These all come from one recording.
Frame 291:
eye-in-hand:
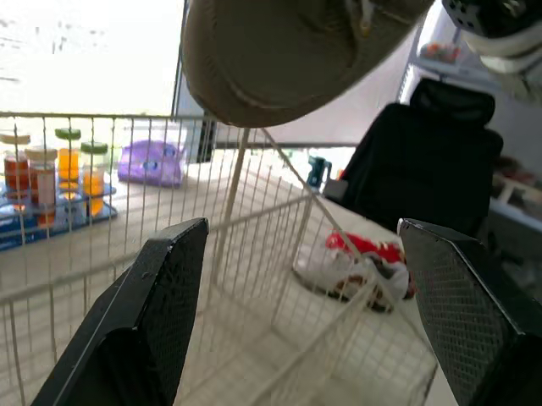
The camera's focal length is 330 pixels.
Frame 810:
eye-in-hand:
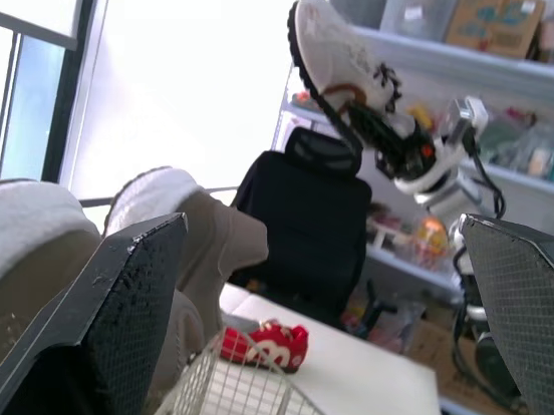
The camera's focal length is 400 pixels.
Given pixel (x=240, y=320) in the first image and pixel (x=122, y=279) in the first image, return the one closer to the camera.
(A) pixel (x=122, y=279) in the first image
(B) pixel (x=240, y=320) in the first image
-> A
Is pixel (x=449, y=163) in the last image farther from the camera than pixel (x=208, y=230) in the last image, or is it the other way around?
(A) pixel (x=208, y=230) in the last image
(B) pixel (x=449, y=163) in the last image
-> B
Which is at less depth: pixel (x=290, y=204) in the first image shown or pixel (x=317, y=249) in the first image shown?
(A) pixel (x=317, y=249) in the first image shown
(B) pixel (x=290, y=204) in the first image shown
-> B
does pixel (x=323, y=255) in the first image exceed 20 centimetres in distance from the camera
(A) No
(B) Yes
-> B
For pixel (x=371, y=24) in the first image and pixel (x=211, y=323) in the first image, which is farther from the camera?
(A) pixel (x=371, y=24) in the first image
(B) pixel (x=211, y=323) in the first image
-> B
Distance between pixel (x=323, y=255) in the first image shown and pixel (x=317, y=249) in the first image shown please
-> 1.7 centimetres
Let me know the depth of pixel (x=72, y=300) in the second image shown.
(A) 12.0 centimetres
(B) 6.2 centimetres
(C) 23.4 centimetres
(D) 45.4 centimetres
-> B
